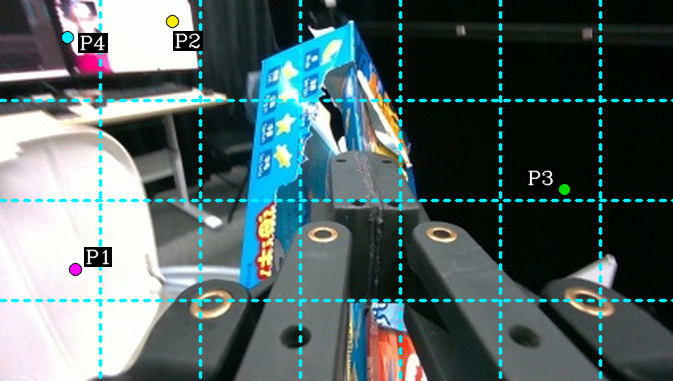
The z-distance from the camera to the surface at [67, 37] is 1552 mm.
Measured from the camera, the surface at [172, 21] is 1876 mm away.
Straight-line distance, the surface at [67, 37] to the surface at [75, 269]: 1888 mm.
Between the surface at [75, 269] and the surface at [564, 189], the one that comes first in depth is the surface at [75, 269].
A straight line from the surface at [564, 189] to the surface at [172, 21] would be 2020 mm long.
